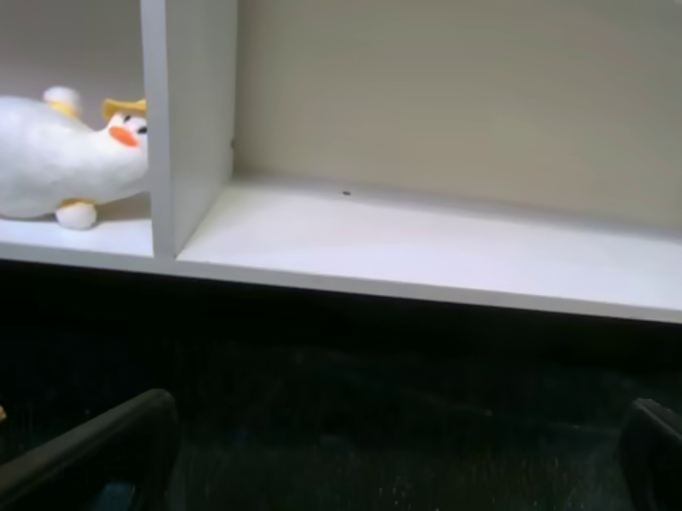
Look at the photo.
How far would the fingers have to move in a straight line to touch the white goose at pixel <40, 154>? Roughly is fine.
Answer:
29 centimetres.
